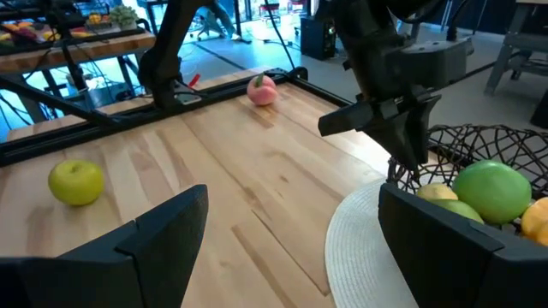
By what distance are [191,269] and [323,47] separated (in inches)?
169.06

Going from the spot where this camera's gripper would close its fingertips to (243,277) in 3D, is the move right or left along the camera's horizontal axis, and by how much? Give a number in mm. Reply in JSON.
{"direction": "left", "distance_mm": 47}

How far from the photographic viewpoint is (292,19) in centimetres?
524.2

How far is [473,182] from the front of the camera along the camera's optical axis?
0.354 meters

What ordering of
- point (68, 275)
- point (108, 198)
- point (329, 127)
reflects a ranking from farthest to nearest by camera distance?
point (108, 198) → point (329, 127) → point (68, 275)

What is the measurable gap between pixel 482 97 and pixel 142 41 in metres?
3.072

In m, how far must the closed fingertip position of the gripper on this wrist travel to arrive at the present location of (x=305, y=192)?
0.366

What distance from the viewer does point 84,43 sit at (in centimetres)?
147.3

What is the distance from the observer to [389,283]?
1.081 ft

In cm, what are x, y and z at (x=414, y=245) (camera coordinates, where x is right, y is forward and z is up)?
(4.3, 8.4, -2.8)

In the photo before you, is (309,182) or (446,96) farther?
(446,96)

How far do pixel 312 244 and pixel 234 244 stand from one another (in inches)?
4.28

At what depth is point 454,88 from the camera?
9.770 feet

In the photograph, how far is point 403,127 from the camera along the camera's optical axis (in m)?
0.299

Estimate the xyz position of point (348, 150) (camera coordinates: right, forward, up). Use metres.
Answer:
(0.153, 0.567, 0.009)

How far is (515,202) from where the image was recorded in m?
0.329

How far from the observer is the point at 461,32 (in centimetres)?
455.6

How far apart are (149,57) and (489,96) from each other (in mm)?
3301

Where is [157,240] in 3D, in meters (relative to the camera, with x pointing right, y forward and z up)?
(-0.028, 0.069, -0.021)

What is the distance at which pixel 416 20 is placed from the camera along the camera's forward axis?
0.269 metres

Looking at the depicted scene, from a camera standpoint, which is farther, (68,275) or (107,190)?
(107,190)

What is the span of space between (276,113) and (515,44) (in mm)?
3022

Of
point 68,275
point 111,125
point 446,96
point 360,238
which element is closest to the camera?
point 68,275

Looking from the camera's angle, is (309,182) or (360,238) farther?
(309,182)

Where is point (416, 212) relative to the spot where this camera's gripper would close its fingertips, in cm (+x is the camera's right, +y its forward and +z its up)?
(3.2, -2.6, 0.1)

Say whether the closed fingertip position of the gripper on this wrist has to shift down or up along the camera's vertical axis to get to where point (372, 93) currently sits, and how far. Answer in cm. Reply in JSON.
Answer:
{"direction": "up", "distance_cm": 8.4}

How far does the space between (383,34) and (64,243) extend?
50.2cm
